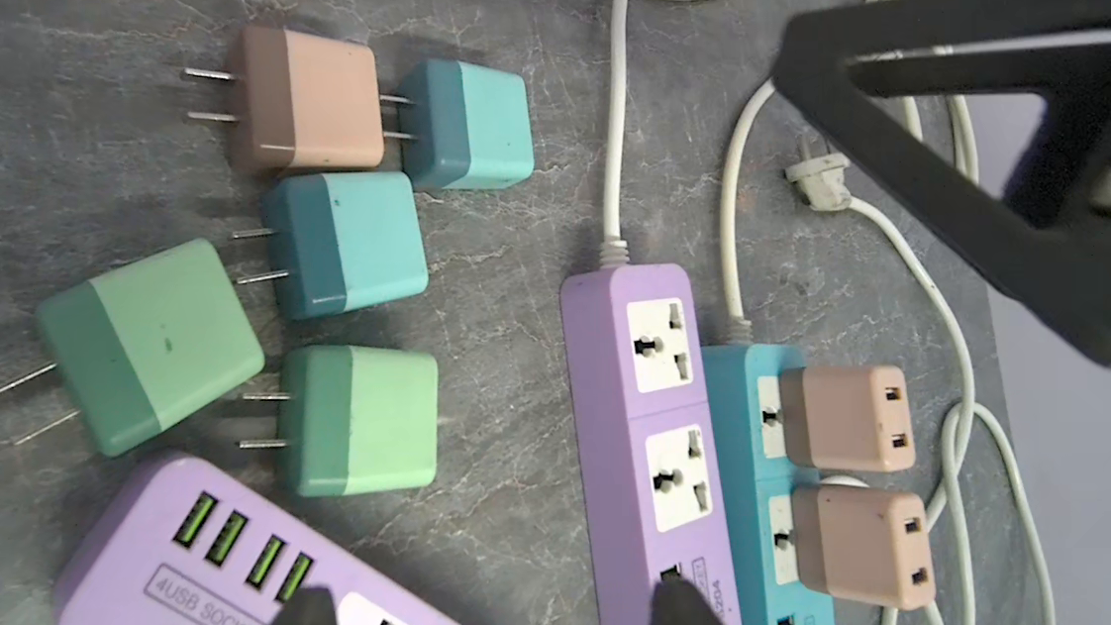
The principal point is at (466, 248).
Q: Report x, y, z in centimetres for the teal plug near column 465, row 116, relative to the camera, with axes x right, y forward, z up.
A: (-0.6, 24.5, 4.4)
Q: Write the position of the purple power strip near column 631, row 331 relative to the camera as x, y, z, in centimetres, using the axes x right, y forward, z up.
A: (6.0, 26.7, -3.3)
